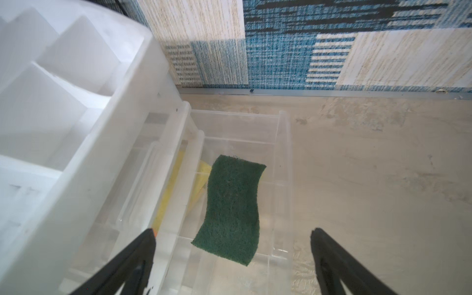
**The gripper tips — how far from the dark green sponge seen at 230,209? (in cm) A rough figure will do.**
11

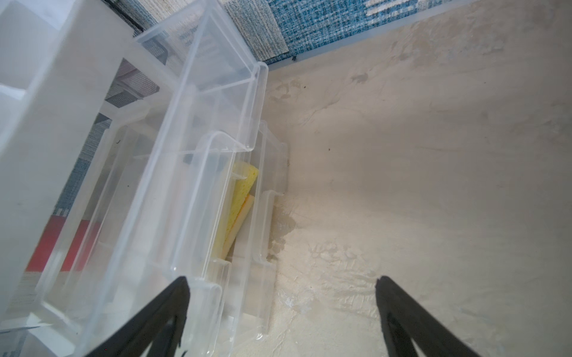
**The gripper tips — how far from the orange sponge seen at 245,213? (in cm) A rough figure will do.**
20

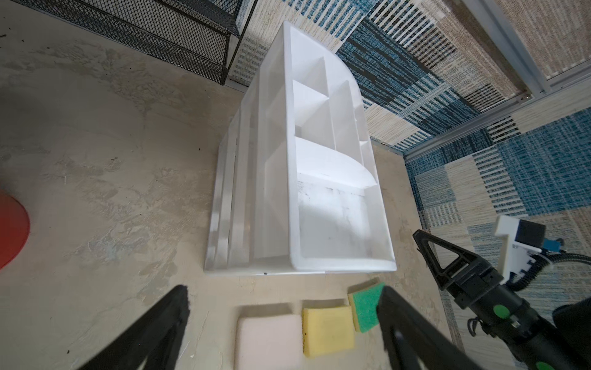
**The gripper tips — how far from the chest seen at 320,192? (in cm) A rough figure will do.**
15

